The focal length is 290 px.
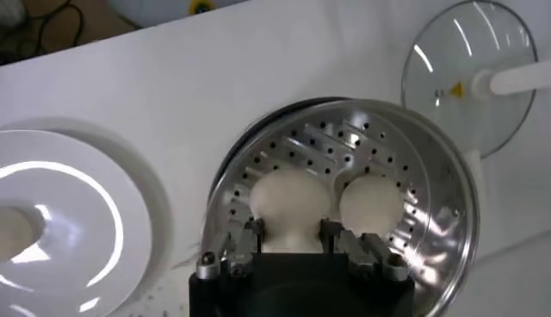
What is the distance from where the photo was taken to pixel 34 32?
1.015 meters

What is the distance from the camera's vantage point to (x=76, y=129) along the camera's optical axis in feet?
1.390

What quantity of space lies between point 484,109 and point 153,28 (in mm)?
618

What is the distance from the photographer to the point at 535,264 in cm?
57.3

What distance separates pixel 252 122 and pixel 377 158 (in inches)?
8.44

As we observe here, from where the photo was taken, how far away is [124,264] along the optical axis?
46.3 cm

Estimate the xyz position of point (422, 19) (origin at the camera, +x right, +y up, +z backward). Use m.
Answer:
(0.255, 0.253, -0.503)

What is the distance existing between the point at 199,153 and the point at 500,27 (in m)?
0.602

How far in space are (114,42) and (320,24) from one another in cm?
31.8

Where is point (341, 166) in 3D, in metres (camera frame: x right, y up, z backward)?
(0.076, -0.006, -0.347)

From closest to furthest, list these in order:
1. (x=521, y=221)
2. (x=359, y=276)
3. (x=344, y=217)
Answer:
(x=359, y=276)
(x=344, y=217)
(x=521, y=221)

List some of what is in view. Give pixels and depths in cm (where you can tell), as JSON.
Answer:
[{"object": "steamer", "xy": [435, 184], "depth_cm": 35.3}, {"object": "baozi", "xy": [290, 201]}]

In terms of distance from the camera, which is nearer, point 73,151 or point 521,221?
point 73,151

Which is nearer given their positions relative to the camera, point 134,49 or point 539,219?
point 134,49

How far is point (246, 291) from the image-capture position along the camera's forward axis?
0.136 meters

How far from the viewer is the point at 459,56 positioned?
0.528 meters

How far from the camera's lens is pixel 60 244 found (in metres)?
0.444

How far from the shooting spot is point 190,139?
45.9 cm
